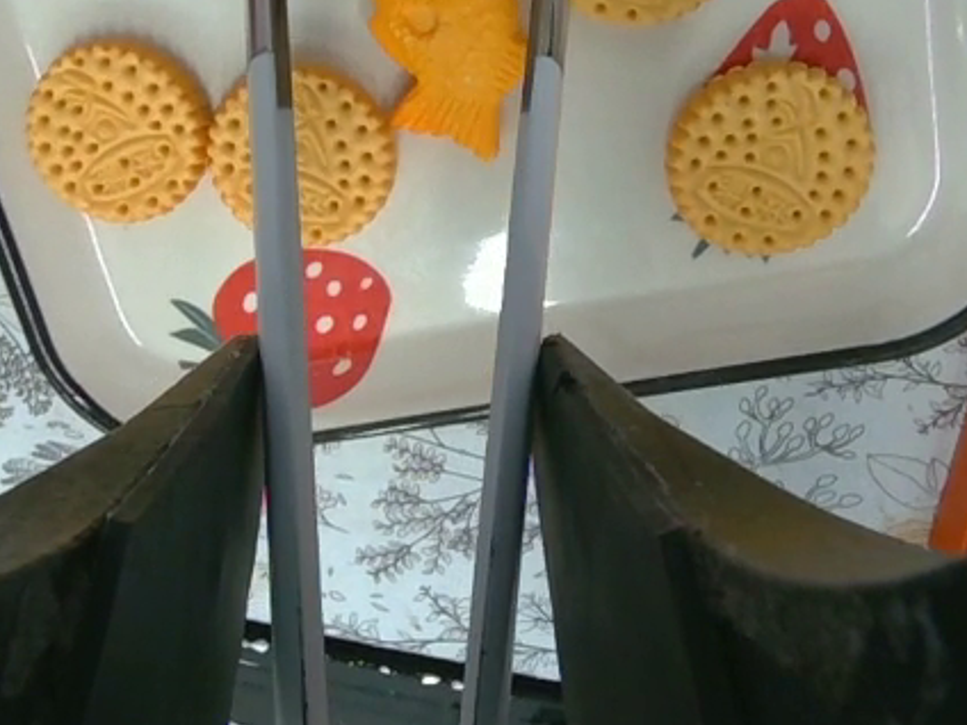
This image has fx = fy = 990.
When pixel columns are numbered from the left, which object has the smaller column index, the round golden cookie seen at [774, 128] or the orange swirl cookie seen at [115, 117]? the orange swirl cookie
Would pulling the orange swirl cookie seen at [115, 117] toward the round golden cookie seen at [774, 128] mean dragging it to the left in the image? no
